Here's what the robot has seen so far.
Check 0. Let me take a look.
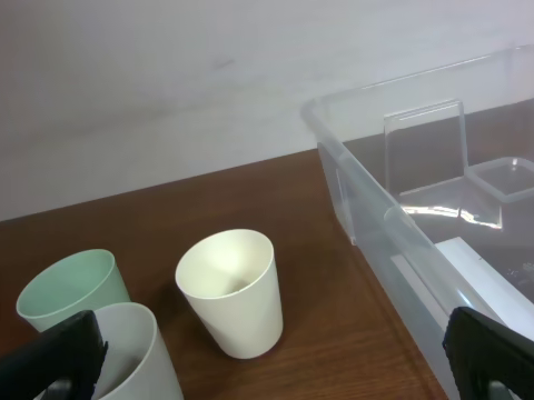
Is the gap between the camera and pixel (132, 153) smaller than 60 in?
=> yes
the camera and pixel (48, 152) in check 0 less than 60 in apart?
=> yes
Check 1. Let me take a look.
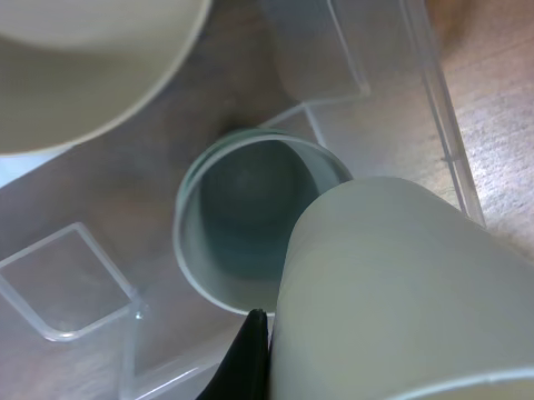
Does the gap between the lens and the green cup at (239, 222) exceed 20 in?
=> no
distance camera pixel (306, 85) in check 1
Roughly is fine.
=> 10 in
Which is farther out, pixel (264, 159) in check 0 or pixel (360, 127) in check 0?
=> pixel (264, 159) in check 0
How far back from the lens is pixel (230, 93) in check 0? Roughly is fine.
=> 23 in
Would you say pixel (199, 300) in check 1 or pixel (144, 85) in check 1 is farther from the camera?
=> pixel (199, 300) in check 1
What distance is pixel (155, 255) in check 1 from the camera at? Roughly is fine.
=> 10 in
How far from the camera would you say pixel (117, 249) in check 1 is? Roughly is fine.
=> 10 in
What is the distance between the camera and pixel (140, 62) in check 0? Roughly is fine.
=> 22 in
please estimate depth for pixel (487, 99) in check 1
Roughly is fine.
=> 10 in
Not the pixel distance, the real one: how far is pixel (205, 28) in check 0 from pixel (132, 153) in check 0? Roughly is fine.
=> 9 in
